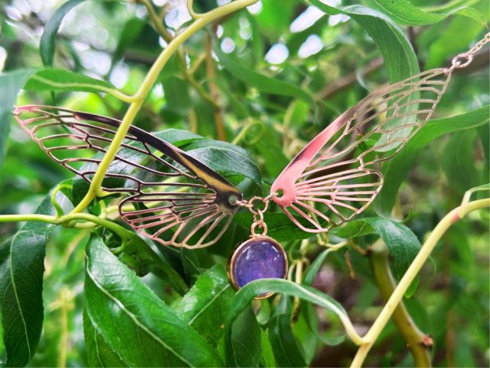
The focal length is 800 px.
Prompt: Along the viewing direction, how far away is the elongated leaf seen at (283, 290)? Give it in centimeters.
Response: 16.3

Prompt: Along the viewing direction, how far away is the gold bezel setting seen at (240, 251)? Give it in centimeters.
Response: 18.0

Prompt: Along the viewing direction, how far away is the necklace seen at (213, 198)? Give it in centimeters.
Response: 18.5

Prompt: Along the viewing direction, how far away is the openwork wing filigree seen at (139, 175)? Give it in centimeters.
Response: 18.9

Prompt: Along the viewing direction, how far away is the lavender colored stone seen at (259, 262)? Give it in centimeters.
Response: 18.0

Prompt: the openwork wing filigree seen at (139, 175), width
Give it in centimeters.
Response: 1.9

